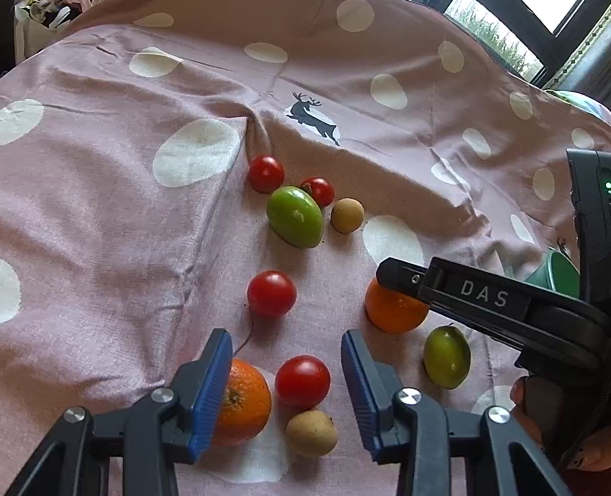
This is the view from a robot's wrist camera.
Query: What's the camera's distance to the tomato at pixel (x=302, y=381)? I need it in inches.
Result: 5.5 inches
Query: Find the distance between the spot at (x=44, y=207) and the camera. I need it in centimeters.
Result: 14.6 centimeters
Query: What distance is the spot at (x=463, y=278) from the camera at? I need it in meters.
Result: 0.109 meters
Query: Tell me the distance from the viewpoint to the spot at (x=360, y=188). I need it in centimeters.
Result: 27.0 centimeters
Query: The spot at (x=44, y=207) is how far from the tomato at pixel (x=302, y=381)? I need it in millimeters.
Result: 194 millimeters
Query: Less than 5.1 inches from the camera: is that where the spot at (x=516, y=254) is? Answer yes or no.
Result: no
